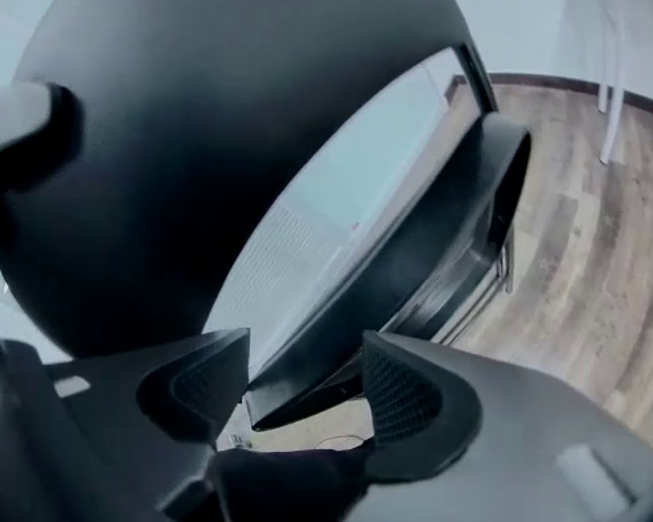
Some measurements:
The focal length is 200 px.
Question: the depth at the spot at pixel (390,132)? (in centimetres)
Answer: 86.8cm

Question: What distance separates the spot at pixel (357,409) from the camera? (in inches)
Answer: 30.2in

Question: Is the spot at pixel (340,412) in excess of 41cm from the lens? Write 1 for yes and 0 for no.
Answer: 1

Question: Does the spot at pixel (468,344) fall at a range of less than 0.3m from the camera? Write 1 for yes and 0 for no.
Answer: 0

